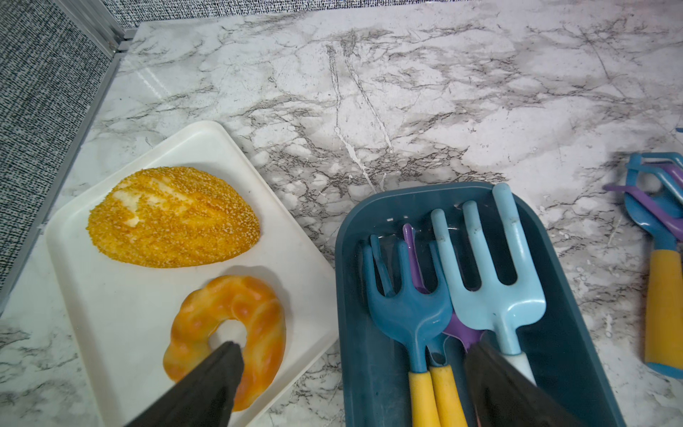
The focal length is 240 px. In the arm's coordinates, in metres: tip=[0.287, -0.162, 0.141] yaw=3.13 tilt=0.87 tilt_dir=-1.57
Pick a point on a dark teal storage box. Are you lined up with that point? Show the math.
Dark teal storage box: at (556, 341)
Where the gripper would land if it went straight down: (351, 341)
Gap right in the picture ~ 0.146 m
Gap up in the picture ~ -0.001 m
Picture right, in the arm's axes = (cos(yaw), sin(yaw)) = (cos(3.13), sin(3.13)) = (-1.000, 0.012)
Picture up, in the arm's axes = (-sin(yaw), cos(yaw)) = (-0.012, -1.000)
Move = gap right * picture right + gap up * picture up = 0.146 * (-1.000, 0.012) + (-0.001) * (-0.012, -1.000) = (-0.146, 0.003) m
Target = tip + move = (0.287, -0.162) + (-0.146, 0.003) = (0.141, -0.159) m
Length of the move = sqrt((-0.146)**2 + 0.003**2) = 0.146 m
Lined up (within 0.02 m)? 0.146 >= 0.02, so no
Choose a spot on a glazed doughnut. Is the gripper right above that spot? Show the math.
Glazed doughnut: at (236, 297)
Where the gripper would land if it went straight down: (351, 341)
Gap right in the picture ~ -0.102 m
Gap up in the picture ~ 0.032 m
Picture right, in the arm's axes = (cos(yaw), sin(yaw)) = (cos(3.13), sin(3.13)) = (-1.000, 0.012)
Picture up, in the arm's axes = (-sin(yaw), cos(yaw)) = (-0.012, -1.000)
Move = gap right * picture right + gap up * picture up = -0.102 * (-1.000, 0.012) + 0.032 * (-0.012, -1.000) = (0.102, -0.033) m
Target = tip + move = (0.287, -0.162) + (0.102, -0.033) = (0.389, -0.195) m
Length of the move = sqrt(0.102**2 + (-0.033)**2) = 0.107 m
Lined up (within 0.02 m)? 0.107 >= 0.02, so no
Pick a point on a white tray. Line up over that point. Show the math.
White tray: at (122, 300)
Where the gripper would land if it went straight down: (351, 341)
Gap right in the picture ~ -0.232 m
Gap up in the picture ~ 0.033 m
Picture right, in the arm's axes = (cos(yaw), sin(yaw)) = (cos(3.13), sin(3.13)) = (-1.000, 0.012)
Picture up, in the arm's axes = (-sin(yaw), cos(yaw)) = (-0.012, -1.000)
Move = gap right * picture right + gap up * picture up = -0.232 * (-1.000, 0.012) + 0.033 * (-0.012, -1.000) = (0.232, -0.036) m
Target = tip + move = (0.287, -0.162) + (0.232, -0.036) = (0.519, -0.198) m
Length of the move = sqrt(0.232**2 + (-0.036)**2) = 0.235 m
Lined up already (within 0.02 m)? 0.235 >= 0.02, so no
